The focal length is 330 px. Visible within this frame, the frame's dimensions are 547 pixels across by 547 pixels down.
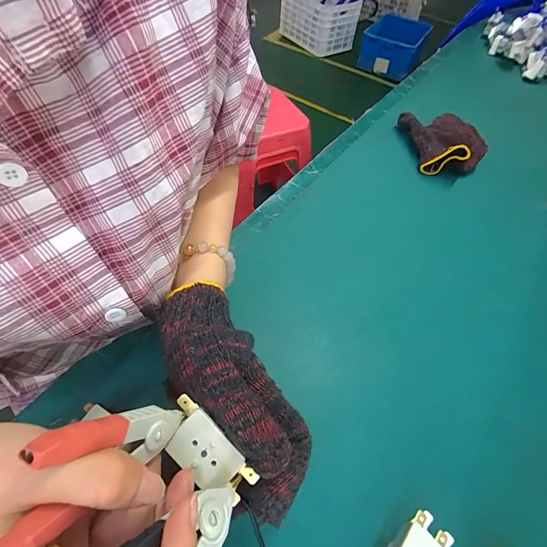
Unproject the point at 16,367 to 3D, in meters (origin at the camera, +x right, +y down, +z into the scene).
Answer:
(-0.178, 0.065, 0.230)

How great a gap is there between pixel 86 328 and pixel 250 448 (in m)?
0.12

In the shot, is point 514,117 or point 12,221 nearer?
point 12,221

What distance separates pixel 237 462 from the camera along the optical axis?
6.90 inches

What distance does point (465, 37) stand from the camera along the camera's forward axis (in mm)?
884

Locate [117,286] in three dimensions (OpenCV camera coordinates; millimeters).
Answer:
(-96, 8, 204)

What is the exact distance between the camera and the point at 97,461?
129mm

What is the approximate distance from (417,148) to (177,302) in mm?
465

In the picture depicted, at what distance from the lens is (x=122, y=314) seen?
21.4 cm

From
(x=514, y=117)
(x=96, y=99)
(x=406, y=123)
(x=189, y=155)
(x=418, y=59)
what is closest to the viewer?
(x=96, y=99)

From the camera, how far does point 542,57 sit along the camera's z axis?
723 millimetres

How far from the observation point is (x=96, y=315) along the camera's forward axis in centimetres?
20.3

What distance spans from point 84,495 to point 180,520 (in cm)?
3.8

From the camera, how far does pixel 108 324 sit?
0.21 metres

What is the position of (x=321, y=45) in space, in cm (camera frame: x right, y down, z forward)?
(30.4, -145.3, 213.6)

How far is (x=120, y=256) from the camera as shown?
19.8 cm

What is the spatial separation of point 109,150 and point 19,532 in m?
0.17

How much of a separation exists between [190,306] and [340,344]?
63.8cm

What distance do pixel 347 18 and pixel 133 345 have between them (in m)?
2.58

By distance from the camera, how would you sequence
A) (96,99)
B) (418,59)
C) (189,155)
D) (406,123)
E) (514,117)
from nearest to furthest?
(96,99) < (189,155) < (406,123) < (514,117) < (418,59)

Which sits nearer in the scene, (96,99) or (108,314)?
(96,99)

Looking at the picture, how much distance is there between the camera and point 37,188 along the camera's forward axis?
173 millimetres

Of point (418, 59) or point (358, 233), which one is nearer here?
point (358, 233)
